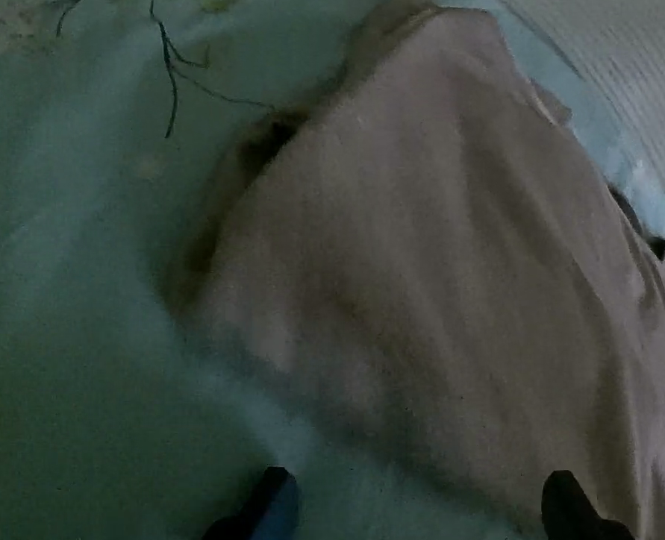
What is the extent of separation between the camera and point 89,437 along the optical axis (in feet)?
0.27

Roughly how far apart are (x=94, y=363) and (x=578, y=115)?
42.3 cm

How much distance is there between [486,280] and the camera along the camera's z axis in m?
0.17

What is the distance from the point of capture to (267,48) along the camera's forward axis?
0.19 m

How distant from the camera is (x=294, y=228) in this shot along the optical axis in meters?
0.14

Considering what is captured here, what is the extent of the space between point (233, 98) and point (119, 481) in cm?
13.2

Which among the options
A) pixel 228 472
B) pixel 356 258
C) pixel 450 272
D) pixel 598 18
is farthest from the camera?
pixel 598 18

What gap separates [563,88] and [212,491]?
0.43 m

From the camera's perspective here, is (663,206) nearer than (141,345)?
No

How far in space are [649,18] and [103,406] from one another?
538 mm

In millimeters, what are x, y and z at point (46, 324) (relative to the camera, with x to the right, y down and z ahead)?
(-64, 9, 89)

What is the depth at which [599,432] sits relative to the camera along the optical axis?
164 millimetres

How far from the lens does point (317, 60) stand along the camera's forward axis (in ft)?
0.66

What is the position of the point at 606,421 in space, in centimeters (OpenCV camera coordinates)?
(11.7, 6.3, 16.6)

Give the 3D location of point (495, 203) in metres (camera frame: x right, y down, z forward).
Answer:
(0.072, -0.032, 0.200)

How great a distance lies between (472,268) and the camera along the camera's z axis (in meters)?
0.17

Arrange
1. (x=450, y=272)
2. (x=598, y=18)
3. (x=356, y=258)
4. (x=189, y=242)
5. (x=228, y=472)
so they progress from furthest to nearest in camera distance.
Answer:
(x=598, y=18), (x=450, y=272), (x=356, y=258), (x=189, y=242), (x=228, y=472)

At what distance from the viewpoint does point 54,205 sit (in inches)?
4.09

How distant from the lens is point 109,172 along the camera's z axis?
0.388 ft

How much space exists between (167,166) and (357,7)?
18.7 centimetres

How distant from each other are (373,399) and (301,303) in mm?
34

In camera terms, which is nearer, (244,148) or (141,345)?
(141,345)
